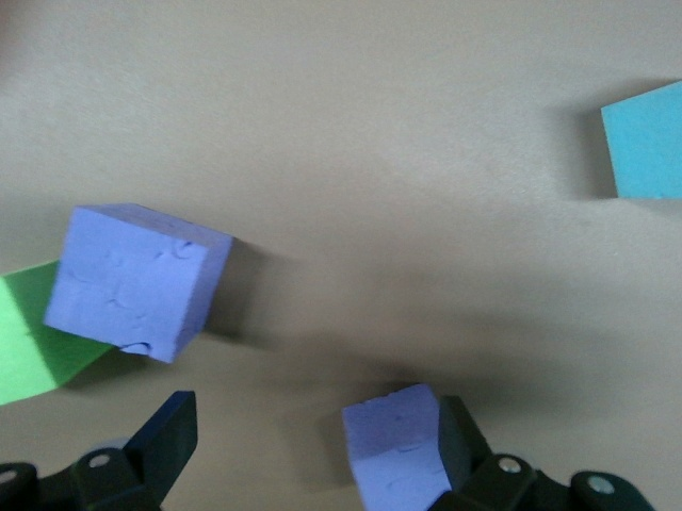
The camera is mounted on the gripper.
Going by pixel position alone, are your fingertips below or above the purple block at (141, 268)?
below
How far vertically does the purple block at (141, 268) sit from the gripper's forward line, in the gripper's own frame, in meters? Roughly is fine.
0.06 up
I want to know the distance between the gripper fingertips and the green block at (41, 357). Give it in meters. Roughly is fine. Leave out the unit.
0.14
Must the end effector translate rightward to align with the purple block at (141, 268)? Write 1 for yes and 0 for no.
0
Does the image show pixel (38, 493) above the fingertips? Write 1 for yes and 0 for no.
0
